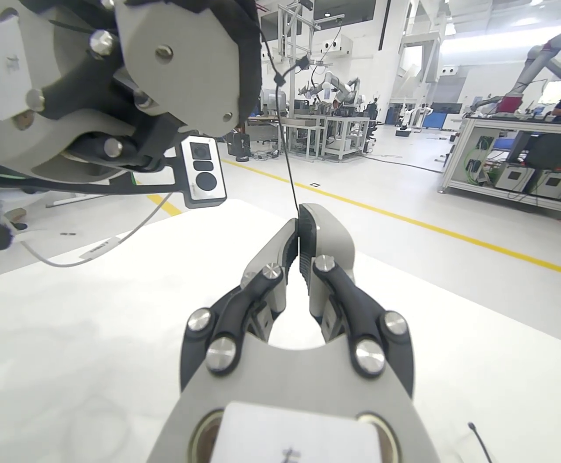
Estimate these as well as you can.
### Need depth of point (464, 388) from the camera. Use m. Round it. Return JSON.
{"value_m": 0.25}

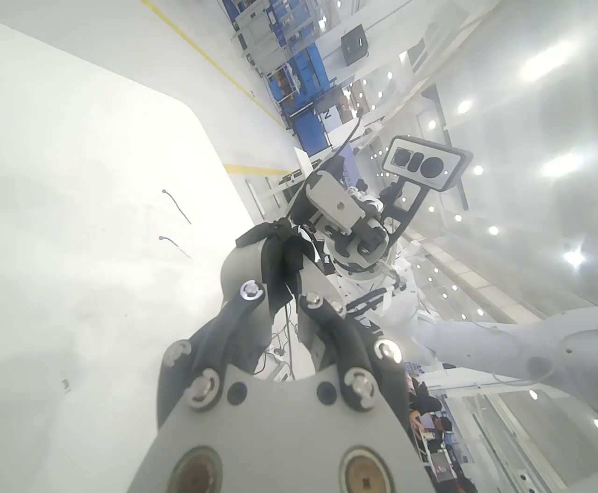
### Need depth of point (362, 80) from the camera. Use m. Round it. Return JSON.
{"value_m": 6.09}

